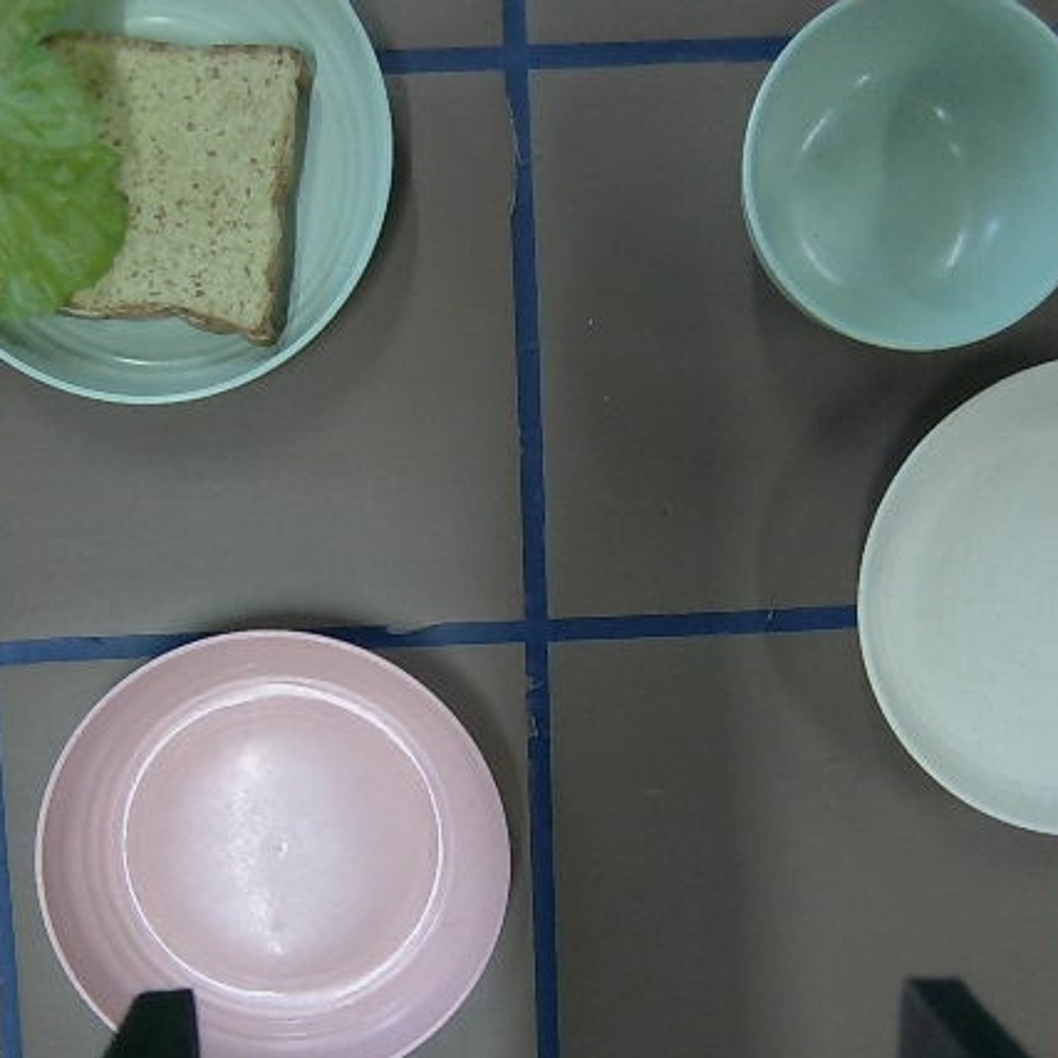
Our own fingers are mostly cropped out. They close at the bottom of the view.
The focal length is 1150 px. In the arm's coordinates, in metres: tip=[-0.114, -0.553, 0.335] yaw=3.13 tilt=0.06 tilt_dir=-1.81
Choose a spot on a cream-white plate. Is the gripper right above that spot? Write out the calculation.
Cream-white plate: pixel (1049, 581)
Spot straight below the gripper: (476, 688)
Gap right in the image ≈ 0.249 m
Gap up in the image ≈ 0.042 m
Image right, in the arm's axes = (cos(yaw), sin(yaw)) = (cos(3.13), sin(3.13)) = (-1.000, 0.012)
Image up, in the arm's axes = (-sin(yaw), cos(yaw)) = (-0.012, -1.000)
Move = gap right · image right + gap up · image up = 0.249 · (-1.000, 0.012) + 0.042 · (-0.012, -1.000) = (-0.250, -0.039) m
Goal = tip + move = (-0.114, -0.553) + (-0.250, -0.039) = (-0.364, -0.592) m
Distance to move = √((-0.250)² + (-0.039)²) = 0.253 m
Lined up (within 0.02 m)? 0.253 ≥ 0.02, so no
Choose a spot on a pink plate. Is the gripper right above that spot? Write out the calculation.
Pink plate: pixel (273, 828)
Spot straight below the gripper: (476, 688)
Gap right in the image ≈ -0.091 m
Gap up in the image ≈ -0.061 m
Image right, in the arm's axes = (cos(yaw), sin(yaw)) = (cos(3.13), sin(3.13)) = (-1.000, 0.012)
Image up, in the arm's axes = (-sin(yaw), cos(yaw)) = (-0.012, -1.000)
Move = gap right · image right + gap up · image up = -0.091 · (-1.000, 0.012) + (-0.061) · (-0.012, -1.000) = (0.092, 0.060) m
Goal = tip + move = (-0.114, -0.553) + (0.092, 0.060) = (-0.022, -0.493) m
Distance to move = √(0.092² + 0.060²) = 0.110 m
Lined up (within 0.02 m)? 0.110 ≥ 0.02, so no
